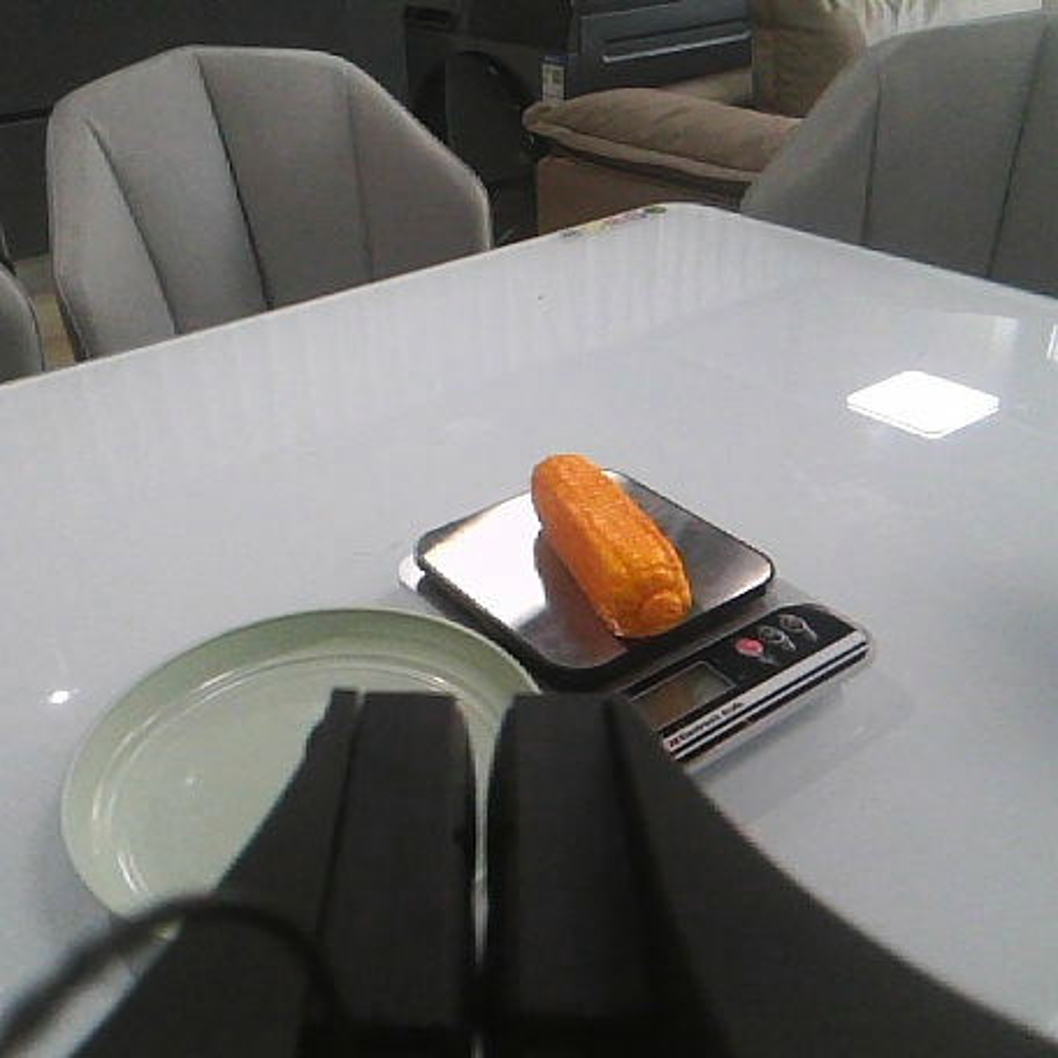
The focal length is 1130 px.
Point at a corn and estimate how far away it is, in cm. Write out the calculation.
Pixel: (604, 534)
Opposite edges: (569, 569), (648, 515)
Apparent size = √((648 - 569)² + (569 - 515)²) = 96 px
Physical size ≈ 4.3 cm
Depth = focal length · physical size / apparent size = 1130 · 4.3 / 96 = 50.6 cm
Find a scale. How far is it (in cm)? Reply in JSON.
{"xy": [752, 650], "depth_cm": 51.5}
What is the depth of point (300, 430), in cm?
78.6
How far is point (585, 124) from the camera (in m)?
1.941
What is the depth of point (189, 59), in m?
1.243
